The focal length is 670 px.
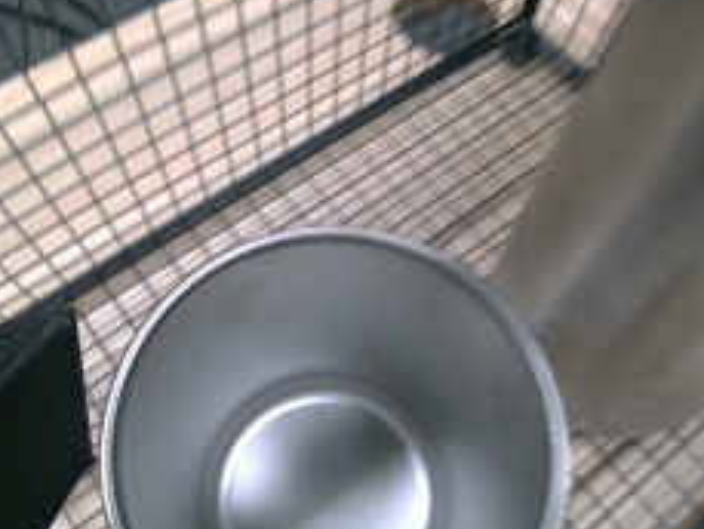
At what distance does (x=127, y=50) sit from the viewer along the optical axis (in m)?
0.304

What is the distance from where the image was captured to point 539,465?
0.429 ft

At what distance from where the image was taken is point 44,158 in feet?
0.925

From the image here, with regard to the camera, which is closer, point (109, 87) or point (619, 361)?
point (619, 361)

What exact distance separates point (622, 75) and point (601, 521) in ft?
0.517

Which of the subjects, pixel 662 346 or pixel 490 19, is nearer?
pixel 662 346

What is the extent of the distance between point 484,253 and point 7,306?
0.185 meters

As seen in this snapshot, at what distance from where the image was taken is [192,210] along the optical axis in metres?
0.265

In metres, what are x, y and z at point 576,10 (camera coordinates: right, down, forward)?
(0.109, -0.123, 0.331)

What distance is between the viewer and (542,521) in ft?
0.402

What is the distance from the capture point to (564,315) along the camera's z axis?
0.602 ft

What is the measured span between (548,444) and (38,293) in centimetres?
20.3

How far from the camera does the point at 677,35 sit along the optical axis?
11.6cm

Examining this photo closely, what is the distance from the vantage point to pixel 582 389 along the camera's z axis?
0.199 m

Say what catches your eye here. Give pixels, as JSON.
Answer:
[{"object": "empty mug", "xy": [333, 450]}]

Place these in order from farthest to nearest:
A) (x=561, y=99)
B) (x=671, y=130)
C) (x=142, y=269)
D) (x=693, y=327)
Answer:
1. (x=561, y=99)
2. (x=142, y=269)
3. (x=693, y=327)
4. (x=671, y=130)

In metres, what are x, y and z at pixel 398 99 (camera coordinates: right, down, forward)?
(0.020, -0.071, 0.296)

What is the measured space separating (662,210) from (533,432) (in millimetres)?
52
